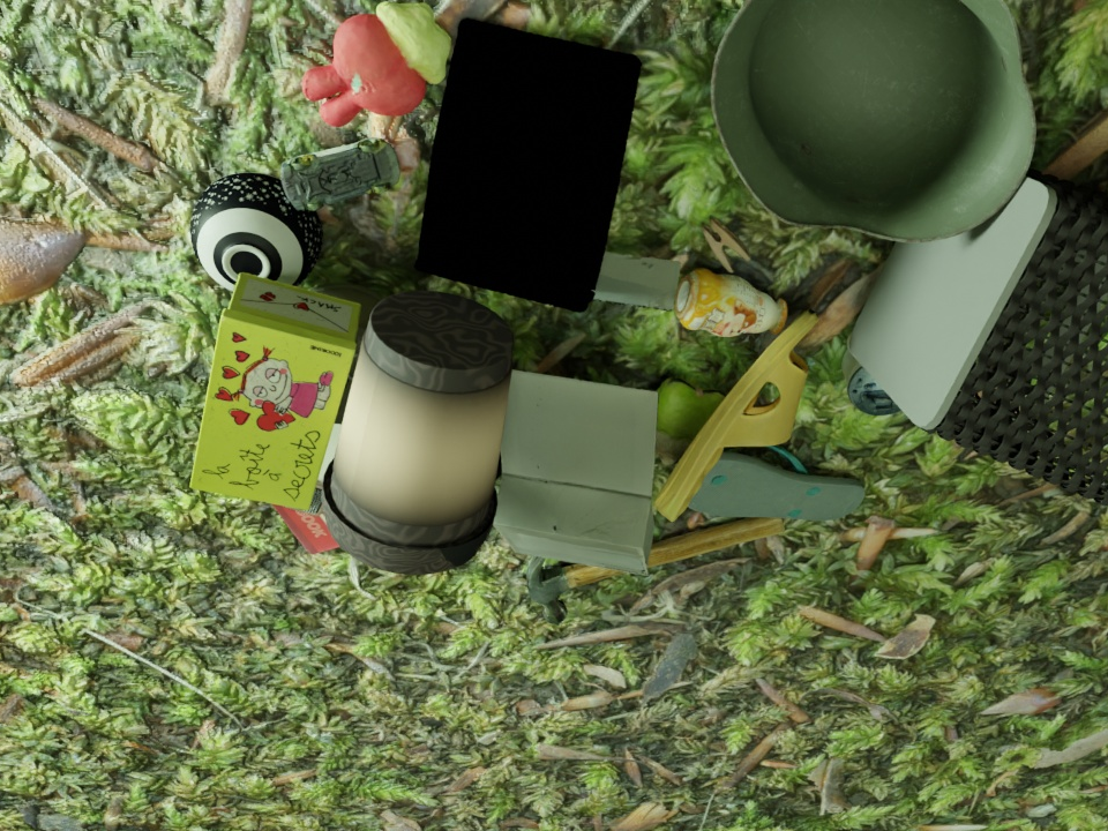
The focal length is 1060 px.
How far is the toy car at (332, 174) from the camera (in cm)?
96.4
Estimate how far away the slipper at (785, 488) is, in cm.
124.6
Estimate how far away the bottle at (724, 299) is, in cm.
106.5
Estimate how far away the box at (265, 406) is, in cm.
100.7
